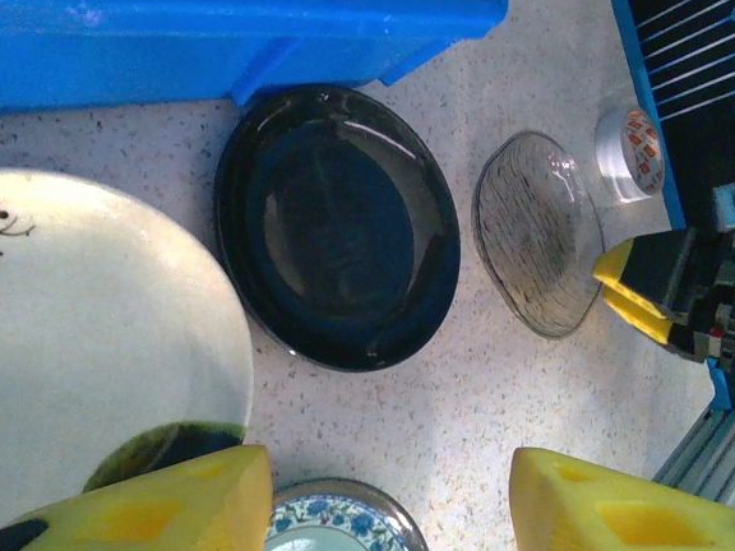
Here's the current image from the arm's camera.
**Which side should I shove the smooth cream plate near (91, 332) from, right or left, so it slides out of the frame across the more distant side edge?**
left

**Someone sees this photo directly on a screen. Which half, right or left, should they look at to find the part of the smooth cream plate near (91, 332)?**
left

